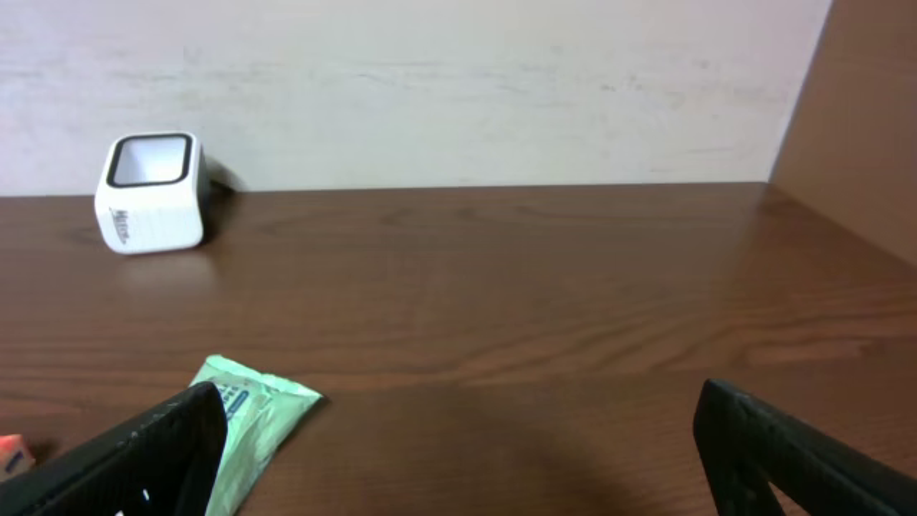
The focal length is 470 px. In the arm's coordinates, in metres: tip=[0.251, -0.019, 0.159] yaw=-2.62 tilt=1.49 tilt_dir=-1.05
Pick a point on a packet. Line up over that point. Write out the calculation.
Packet: at (265, 400)
Going straight down, the gripper lands: below the picture
Error right in the picture ~ -0.110 m
Error up in the picture ~ 0.129 m
Picture right, in the arm's axes = (cos(yaw), sin(yaw)) = (cos(-2.62), sin(-2.62)) = (-0.867, -0.498)
Picture up, in the arm's axes = (-sin(yaw), cos(yaw)) = (0.498, -0.867)
Move = error right * picture right + error up * picture up = -0.110 * (-0.867, -0.498) + 0.129 * (0.498, -0.867) = (0.160, -0.057) m
New position = tip + move = (0.251, -0.019) + (0.160, -0.057) = (0.411, -0.076) m
Distance to move = sqrt(0.160**2 + (-0.057)**2) = 0.170 m
Already lined up (within 0.02 m)? 0.170 >= 0.02, so no
